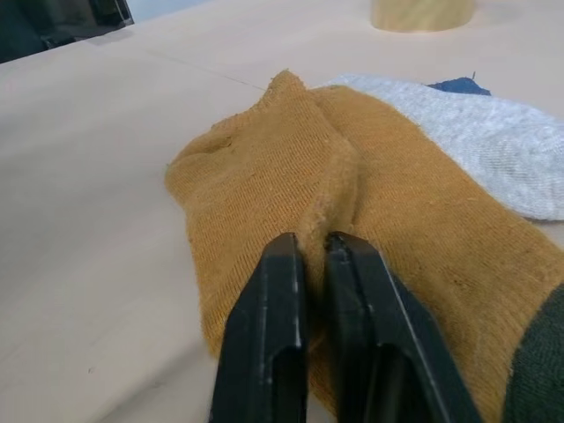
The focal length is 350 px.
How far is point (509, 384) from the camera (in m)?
0.077
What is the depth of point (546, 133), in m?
0.153
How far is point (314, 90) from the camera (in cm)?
15.9
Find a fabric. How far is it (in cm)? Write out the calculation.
Location: (312, 163)
Edges: (172, 194), (555, 287)
Apparent size = sqrt((555 - 172)**2 + (287 - 194)**2) = 394 px
Real size ~ 14.4 cm
Depth = focal length * real size / apparent size = 350 * 14.4 / 394 = 12.8 cm
